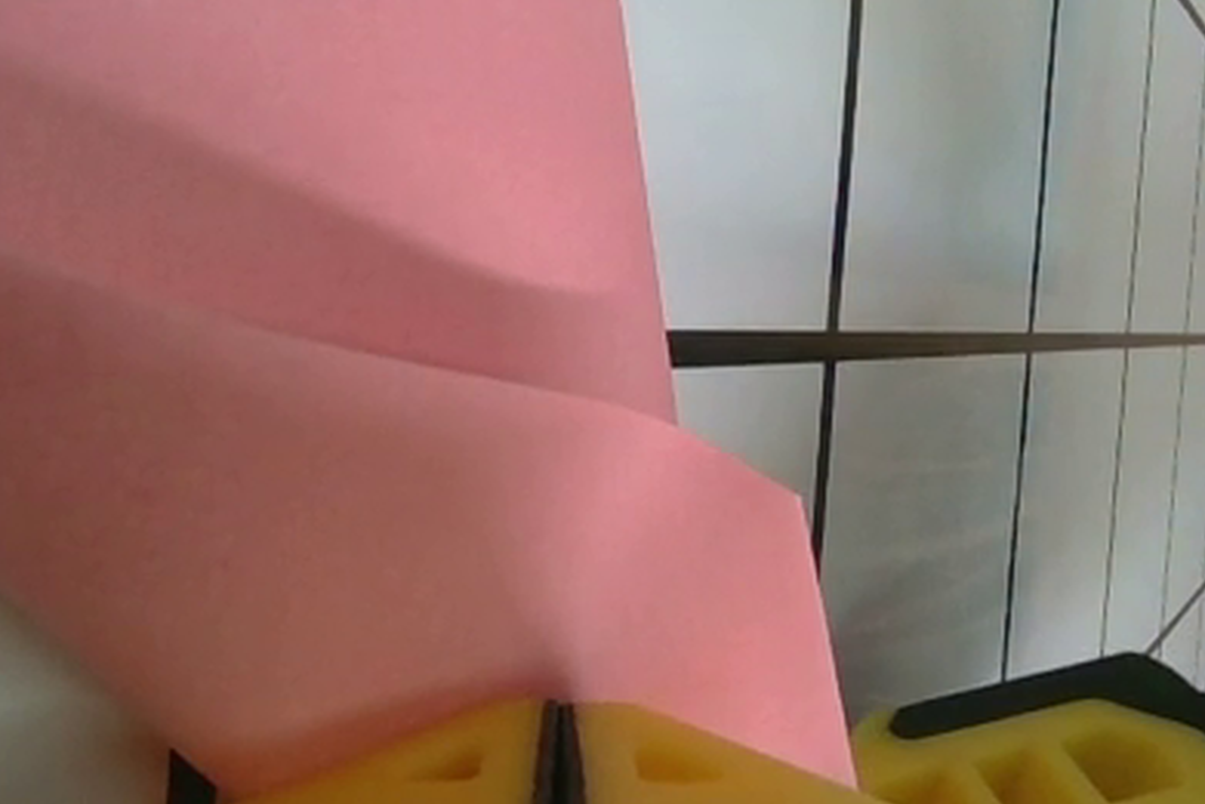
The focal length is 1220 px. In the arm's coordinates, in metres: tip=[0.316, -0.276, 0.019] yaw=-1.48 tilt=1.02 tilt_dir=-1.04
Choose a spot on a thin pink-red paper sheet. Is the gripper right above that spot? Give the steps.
Thin pink-red paper sheet: pixel (112, 97)
Where the gripper would land: (453, 723)
Gap right in the image ~ -0.031 m
Gap up in the image ~ 0.049 m
Image right, in the arm's axes = (cos(yaw), sin(yaw)) = (cos(-1.48), sin(-1.48)) = (0.091, -0.996)
Image up, in the arm's axes = (-sin(yaw), cos(yaw)) = (0.996, 0.091)
Move = gap right * image right + gap up * image up = -0.031 * (0.091, -0.996) + 0.049 * (0.996, 0.091) = (0.046, 0.035) m
Target = tip + move = (0.316, -0.276) + (0.046, 0.035) = (0.362, -0.241) m
Distance to move = sqrt(0.046**2 + 0.035**2) = 0.058 m
Lined up (within 0.02 m)? 0.058 >= 0.02, so no
